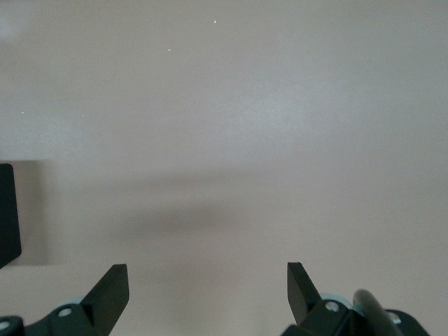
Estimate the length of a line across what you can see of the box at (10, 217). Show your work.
Real size ≈ 22.0 cm
Edges: (10, 164), (10, 262)
Size in pixels = 262 - 164 = 98 px
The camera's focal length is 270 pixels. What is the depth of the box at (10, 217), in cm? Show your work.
Depth = focal length * real size / size in pixels = 270 * 22.0 / 98 = 60.6 cm
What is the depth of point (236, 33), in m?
0.568
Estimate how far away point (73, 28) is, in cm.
57.9
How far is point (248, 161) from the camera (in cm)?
59.9
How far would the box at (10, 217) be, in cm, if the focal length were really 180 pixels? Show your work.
Depth = focal length * real size / size in pixels = 180 * 22.0 / 98 = 40.4 cm
